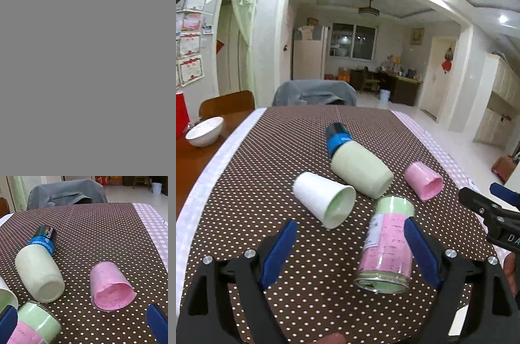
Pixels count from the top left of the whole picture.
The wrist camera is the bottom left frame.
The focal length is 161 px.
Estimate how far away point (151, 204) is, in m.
2.76
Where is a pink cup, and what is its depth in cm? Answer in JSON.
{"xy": [110, 287], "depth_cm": 24.1}
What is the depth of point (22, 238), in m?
0.52
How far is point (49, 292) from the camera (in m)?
0.27
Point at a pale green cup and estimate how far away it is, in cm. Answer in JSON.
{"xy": [39, 277], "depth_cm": 25.6}
